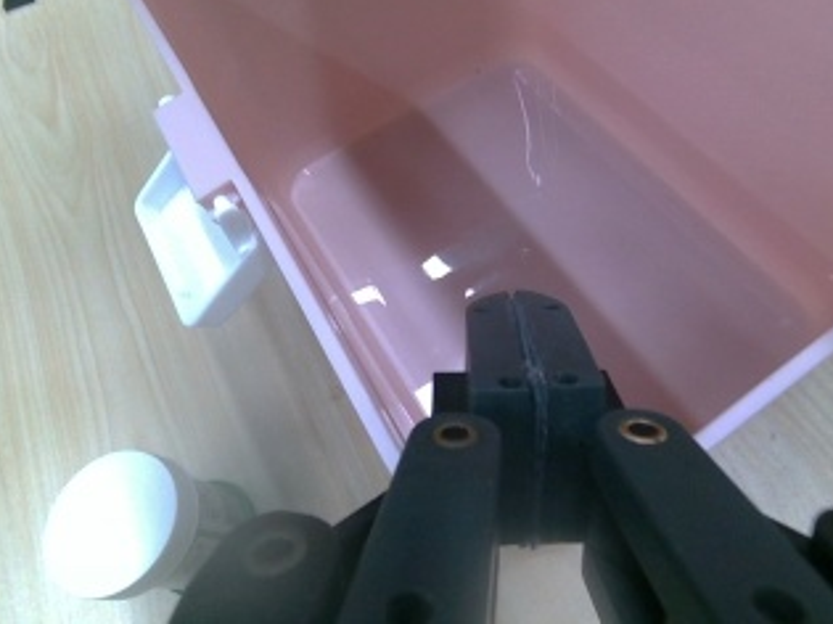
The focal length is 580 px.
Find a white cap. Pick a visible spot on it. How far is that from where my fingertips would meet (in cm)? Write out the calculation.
Where the fingertips would meet: at (507, 339), depth ≈ 11.2 cm
White cap: at (122, 524), depth ≈ 16.3 cm
Forward = object depth − fingertip depth = 16.3 − 11.2 = 5.1 cm
Right of the fingertips ≈ -10.5 cm
Down from the fingertips ≈ 5.6 cm
Straight-line distance = √(forward² + right² + down²) = √(5.1² + (-10.5)² + 5.6²) = 12.9 cm
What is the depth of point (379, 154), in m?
0.28
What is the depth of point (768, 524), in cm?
5.6
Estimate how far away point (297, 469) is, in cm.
21.9
